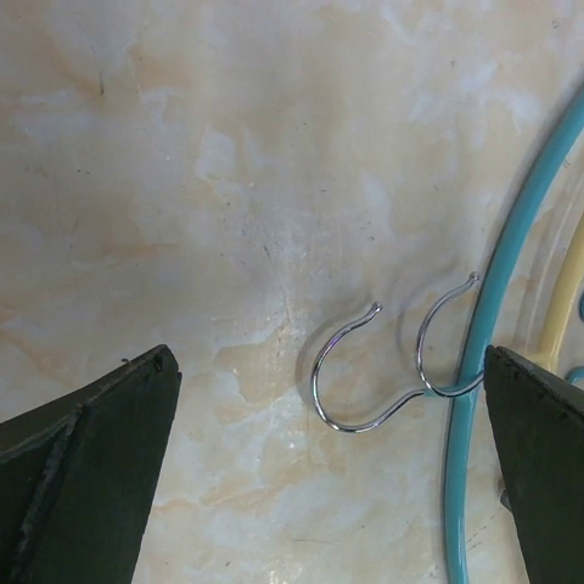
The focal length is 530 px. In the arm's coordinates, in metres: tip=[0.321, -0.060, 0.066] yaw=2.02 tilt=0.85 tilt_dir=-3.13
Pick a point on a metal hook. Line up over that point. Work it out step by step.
Metal hook: at (459, 389)
Spot straight below the gripper: (266, 326)
Gap right in the image ≈ 0.096 m
Gap up in the image ≈ -0.038 m
Image right, in the arm's axes = (cos(yaw), sin(yaw)) = (cos(2.02), sin(2.02)) = (-0.434, 0.901)
Image up, in the arm's axes = (-sin(yaw), cos(yaw)) = (-0.901, -0.434)
Move = gap right × image right + gap up × image up = 0.096 × (-0.434, 0.901) + (-0.038) × (-0.901, -0.434) = (-0.007, 0.103) m
Target = tip + move = (0.321, -0.060) + (-0.007, 0.103) = (0.314, 0.043) m
Distance to move = √((-0.007)² + 0.103²) = 0.103 m
Lined up to begin with (within 0.02 m)? 0.103 ≥ 0.02, so no
